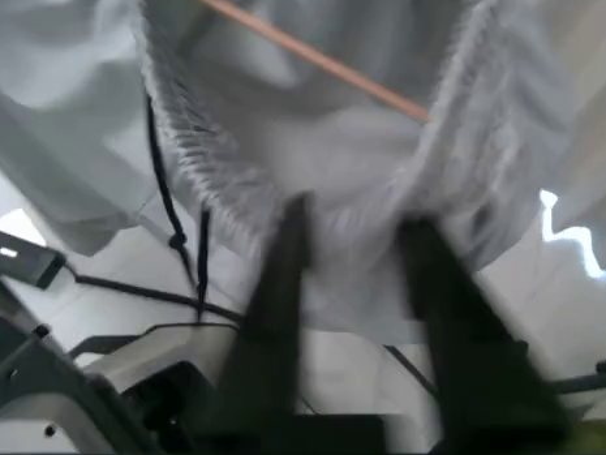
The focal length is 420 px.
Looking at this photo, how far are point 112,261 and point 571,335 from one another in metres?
1.257

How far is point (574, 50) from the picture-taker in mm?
984

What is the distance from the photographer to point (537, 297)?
1.166 metres

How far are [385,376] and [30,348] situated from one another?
88.8 centimetres

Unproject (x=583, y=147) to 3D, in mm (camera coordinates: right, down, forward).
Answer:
(759, -215, 1101)

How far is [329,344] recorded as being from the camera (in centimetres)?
108.0

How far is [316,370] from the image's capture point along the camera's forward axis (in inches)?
41.10

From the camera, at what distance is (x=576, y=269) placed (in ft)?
3.943

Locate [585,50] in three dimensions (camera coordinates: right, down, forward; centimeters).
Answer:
(67.3, -42.2, 96.3)

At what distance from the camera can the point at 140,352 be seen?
0.812 metres

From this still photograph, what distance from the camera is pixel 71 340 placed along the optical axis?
1.028m

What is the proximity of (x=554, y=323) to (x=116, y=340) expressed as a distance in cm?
114.4

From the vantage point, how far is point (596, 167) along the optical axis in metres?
1.104

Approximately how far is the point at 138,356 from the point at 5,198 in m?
0.693

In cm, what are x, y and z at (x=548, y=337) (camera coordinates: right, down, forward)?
(67.1, 30.0, 112.3)

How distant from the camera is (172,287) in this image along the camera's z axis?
1109 mm

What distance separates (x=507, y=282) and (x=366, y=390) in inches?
20.26
